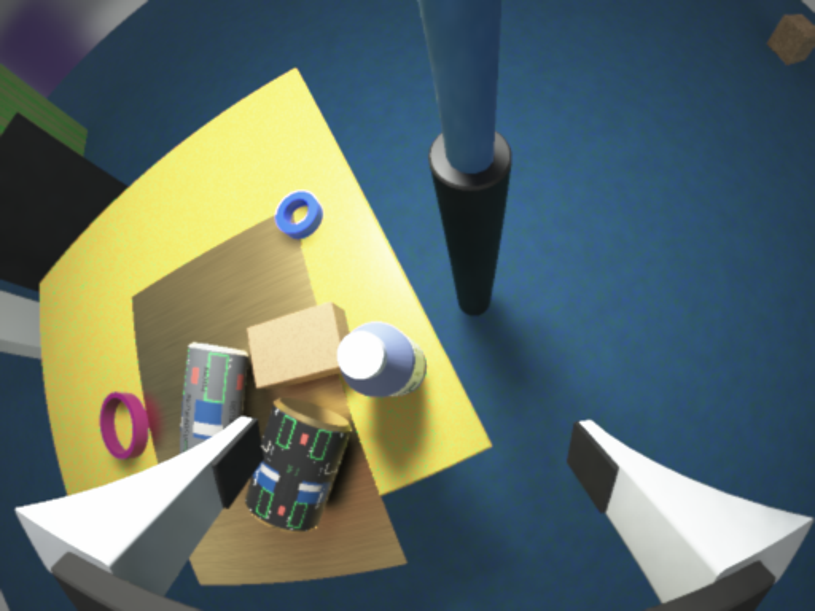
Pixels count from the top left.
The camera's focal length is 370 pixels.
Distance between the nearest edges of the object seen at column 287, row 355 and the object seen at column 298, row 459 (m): 0.015
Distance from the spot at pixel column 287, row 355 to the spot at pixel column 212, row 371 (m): 0.078
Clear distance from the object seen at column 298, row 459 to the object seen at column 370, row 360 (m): 0.038
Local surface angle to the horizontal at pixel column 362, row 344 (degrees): 0
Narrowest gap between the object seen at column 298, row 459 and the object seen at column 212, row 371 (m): 0.031
